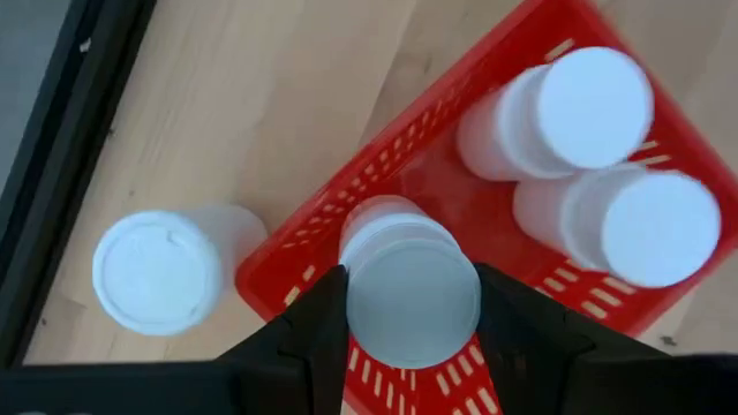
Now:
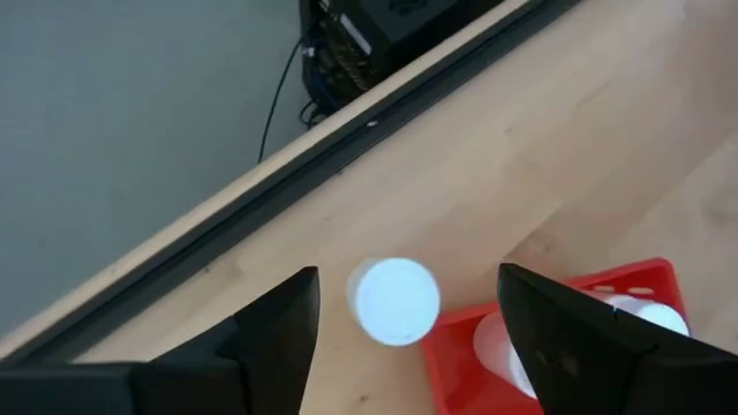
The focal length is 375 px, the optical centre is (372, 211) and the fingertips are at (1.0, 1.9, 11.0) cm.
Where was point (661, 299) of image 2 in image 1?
[586, 43]
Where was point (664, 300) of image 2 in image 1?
[590, 41]
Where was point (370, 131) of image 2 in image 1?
[90, 58]
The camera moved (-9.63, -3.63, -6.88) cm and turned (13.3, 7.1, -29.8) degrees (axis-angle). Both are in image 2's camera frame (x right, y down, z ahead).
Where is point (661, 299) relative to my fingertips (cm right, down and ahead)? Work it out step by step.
Match in image 1: (586, 43)
Lens distortion: small
Corrected for the turn = (586, 43) rotated by (-13.3, -7.1, 29.8) degrees = (551, 244)
Disparity in x = 551 − 661 = -110 px
Pixels from centre = 551 − 372 = 179 px
Depth = (focal length × move right − pixels from centre × move ahead) ÷ disparity = (375 × (-9.63) − 179 × (-6.88)) ÷ (-110) = (-3611.25 − (-1231.52)) ÷ (-110) = -2379.73 ÷ (-110) = 21.6 cm
Right of the camera ≈ 16.9 cm
Down from the camera ≈ 5.1 cm
Offset = (right, down, depth) − fingertips = (16.9, 5.1, 21.6) − (1.0, 1.9, 11.0) = (15.9, 3.2, 10.6) cm
Is that point where the fingertips would close? no
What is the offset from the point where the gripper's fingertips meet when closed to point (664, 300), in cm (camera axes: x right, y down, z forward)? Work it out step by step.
Match in image 1: (590, 41)
Lens distortion: small
Corrected for the turn = (590, 41) rotated by (-13.3, -7.1, 29.8) degrees = (554, 245)
Disparity in x = 554 − 664 = -110 px
Pixels from centre = 554 − 372 = 182 px
Depth = (focal length × move right − pixels from centre × move ahead) ÷ disparity = (375 × (-9.63) − 182 × (-6.88)) ÷ (-110) = (-3611.25 − (-1252.16)) ÷ (-110) = -2359.09 ÷ (-110) = 21.4 cm
Right of the camera ≈ 16.9 cm
Down from the camera ≈ 5.2 cm
Offset = (right, down, depth) − fingertips = (16.9, 5.2, 21.4) − (1.0, 1.9, 11.0) = (15.9, 3.3, 10.4) cm
Is that point where the fingertips would close? no
